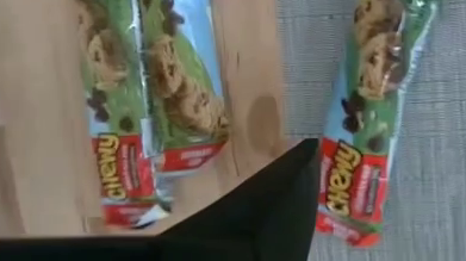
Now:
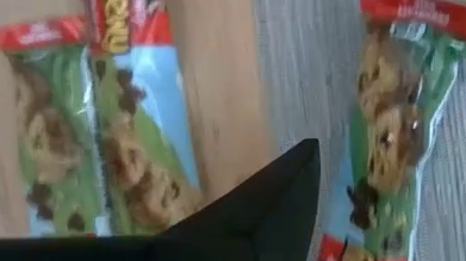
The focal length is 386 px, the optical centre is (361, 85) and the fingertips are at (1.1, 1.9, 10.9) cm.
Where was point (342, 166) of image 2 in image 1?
[338, 82]
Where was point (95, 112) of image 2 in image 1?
[142, 36]
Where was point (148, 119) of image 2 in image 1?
[184, 41]
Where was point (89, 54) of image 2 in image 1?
out of view
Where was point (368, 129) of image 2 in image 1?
[360, 51]
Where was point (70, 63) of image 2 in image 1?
out of view
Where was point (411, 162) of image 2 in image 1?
[393, 80]
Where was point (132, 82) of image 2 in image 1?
[173, 10]
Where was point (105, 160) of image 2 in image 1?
[149, 74]
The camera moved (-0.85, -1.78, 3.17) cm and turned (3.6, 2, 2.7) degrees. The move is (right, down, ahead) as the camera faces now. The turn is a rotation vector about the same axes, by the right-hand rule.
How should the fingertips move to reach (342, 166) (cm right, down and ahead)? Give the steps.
Match in image 1: (338, 82)
Lens distortion: small
With the camera's turn undone = (338, 82) rotated by (-3.6, -2, -2.7) degrees = (325, 108)
Shift in y = 108 - 166 = -58 px
Pixels from centre = 108 - 85 = 23 px
Depth = (focal length · move down - pixels from centre · move ahead) / shift = (386 · (-1.78) - 23 · 3.17) / (-58) = (-687.08 - 72.91) / (-58) = -759.99 / (-58) = 13.1 cm
Right of the camera = (x - centre x) · depth / focal length = (342 - 361) · 13.1 / 386 = -0.6 cm
Down from the camera = (y - centre y) · depth / focal length = (166 - 85) · 13.1 / 386 = 2.7 cm
From the fingertips = (right, down, depth) - fingertips = (-0.6, 2.7, 13.1) - (1.1, 1.9, 10.9) = (-1.7, 0.8, 2.2) cm
Would closing now pinch that exact spot? no
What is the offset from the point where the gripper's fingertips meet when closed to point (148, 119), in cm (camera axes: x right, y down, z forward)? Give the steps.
Match in image 1: (184, 41)
Lens distortion: small
With the camera's turn undone = (184, 41) rotated by (-3.6, -2, -2.7) degrees = (167, 74)
Shift in y = 74 - 119 = -45 px
Pixels from centre = 74 - 85 = -11 px
Depth = (focal length · move down - pixels from centre · move ahead) / shift = (386 · (-1.78) - (-11) · 3.17) / (-45) = (-687.08 - (-34.87)) / (-45) = -652.21 / (-45) = 14.5 cm
Right of the camera = (x - centre x) · depth / focal length = (148 - 361) · 14.5 / 386 = -8.0 cm
Down from the camera = (y - centre y) · depth / focal length = (119 - 85) · 14.5 / 386 = 1.3 cm
From the fingertips = (right, down, depth) - fingertips = (-8.0, 1.3, 14.5) - (1.1, 1.9, 10.9) = (-9.1, -0.6, 3.6) cm
Would closing now pinch that exact spot? no
